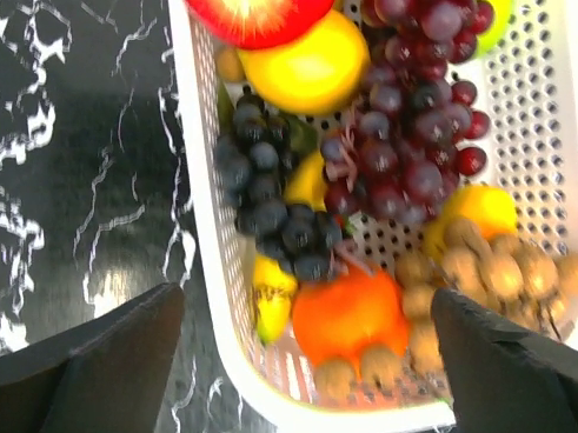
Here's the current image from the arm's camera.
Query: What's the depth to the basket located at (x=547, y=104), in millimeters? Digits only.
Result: 295
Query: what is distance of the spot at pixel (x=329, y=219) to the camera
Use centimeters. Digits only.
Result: 25.2
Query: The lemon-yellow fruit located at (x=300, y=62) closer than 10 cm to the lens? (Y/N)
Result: N.
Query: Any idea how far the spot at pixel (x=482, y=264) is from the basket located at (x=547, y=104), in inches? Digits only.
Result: 5.5
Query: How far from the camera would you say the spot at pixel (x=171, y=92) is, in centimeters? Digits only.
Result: 32.6
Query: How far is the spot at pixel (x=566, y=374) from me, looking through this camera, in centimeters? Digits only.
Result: 7.4
